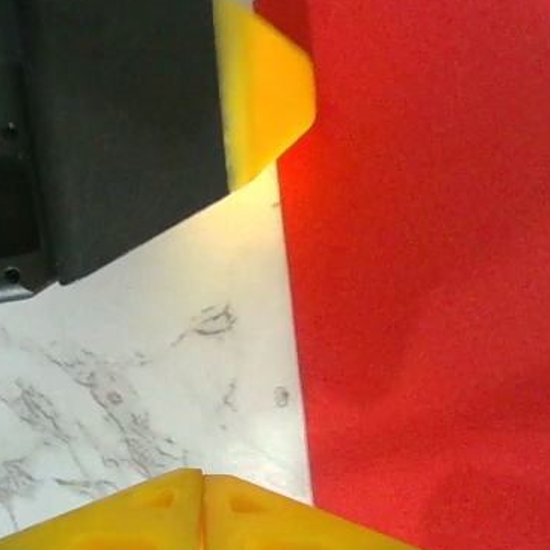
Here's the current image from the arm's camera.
**Tell me whether the red sheet near (x=484, y=185) is left or right of the end effector.**
Right

**Tell me how much farther the gripper must advance to line up with the red sheet near (x=484, y=185). Write numbers in words.**
Five centimetres

**To get the red sheet near (x=484, y=185) straight ahead of the gripper, up or down in its camera view?**
Up

